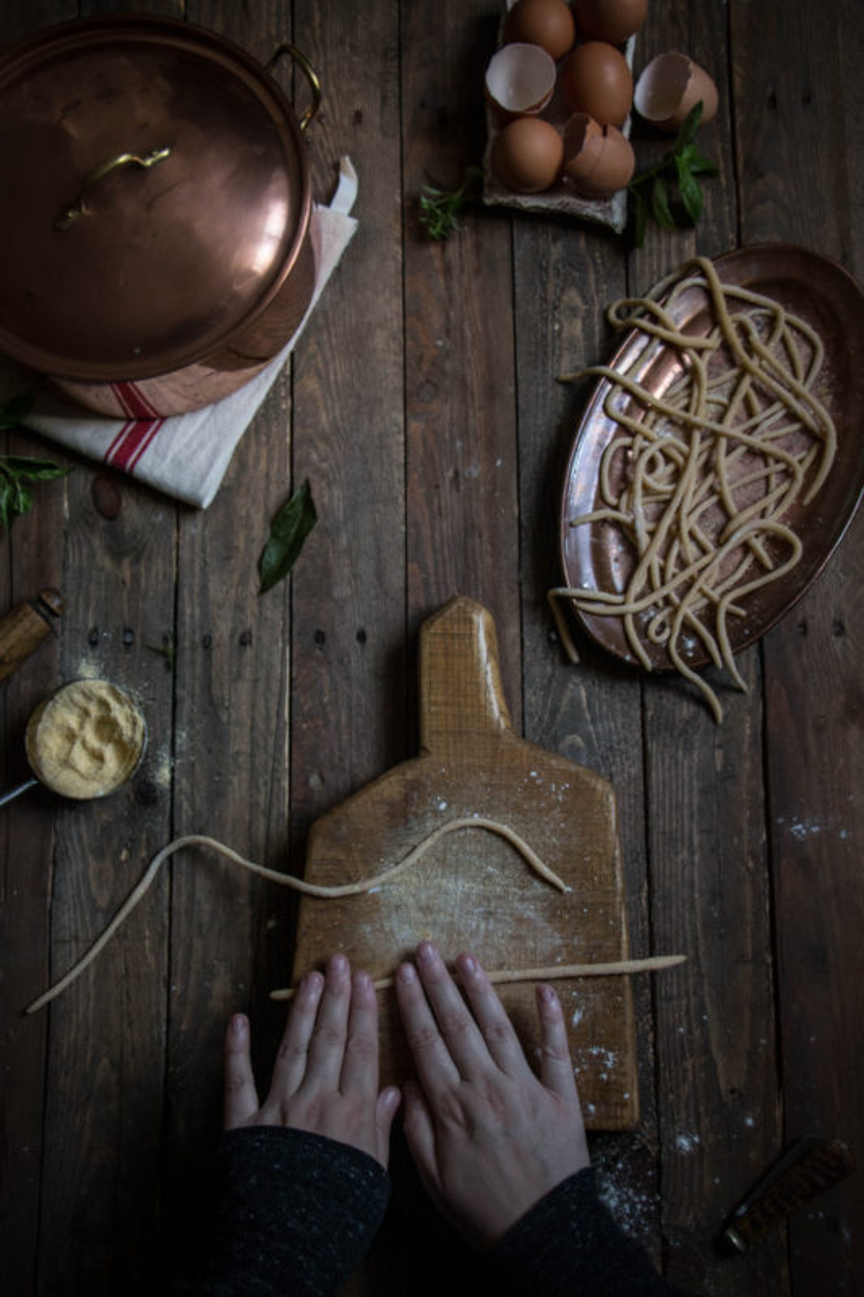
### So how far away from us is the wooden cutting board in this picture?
0.772 m.

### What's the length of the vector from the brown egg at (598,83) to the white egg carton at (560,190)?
0.066 m.

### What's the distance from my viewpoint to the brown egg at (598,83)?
0.787 m.

